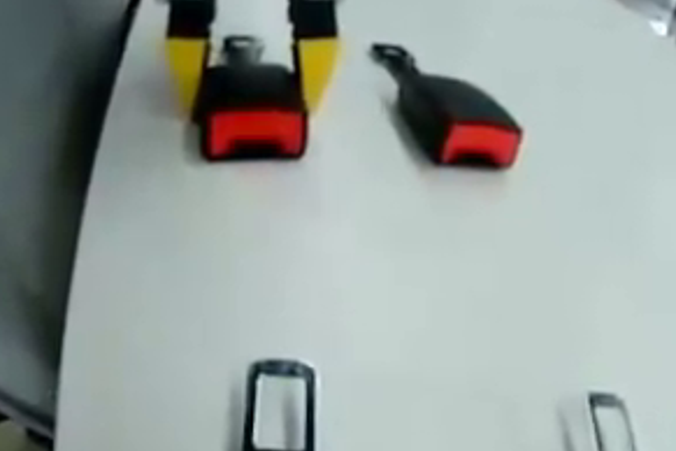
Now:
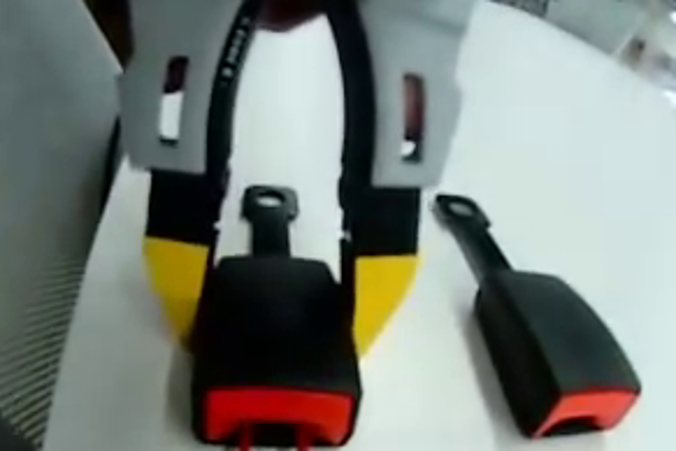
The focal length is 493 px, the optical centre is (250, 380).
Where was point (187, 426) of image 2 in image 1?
[197, 150]
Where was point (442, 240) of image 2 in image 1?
[376, 70]
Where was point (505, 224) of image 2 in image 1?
[430, 65]
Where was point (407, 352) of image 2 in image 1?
[348, 125]
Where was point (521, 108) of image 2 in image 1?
[462, 0]
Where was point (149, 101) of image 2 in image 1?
out of view
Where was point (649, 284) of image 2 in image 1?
[559, 110]
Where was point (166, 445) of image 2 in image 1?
[184, 169]
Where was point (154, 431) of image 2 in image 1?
[175, 163]
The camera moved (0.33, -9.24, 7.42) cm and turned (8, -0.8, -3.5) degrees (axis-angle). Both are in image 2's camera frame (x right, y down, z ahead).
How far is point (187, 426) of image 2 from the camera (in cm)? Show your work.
Same point in image 1: (197, 150)
Lens distortion: too large to triangulate
Depth by eye ≈ 16.4 cm
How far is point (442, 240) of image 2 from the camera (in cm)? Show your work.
Same point in image 1: (376, 70)
Lens distortion: too large to triangulate
Depth by eye ≈ 23.3 cm
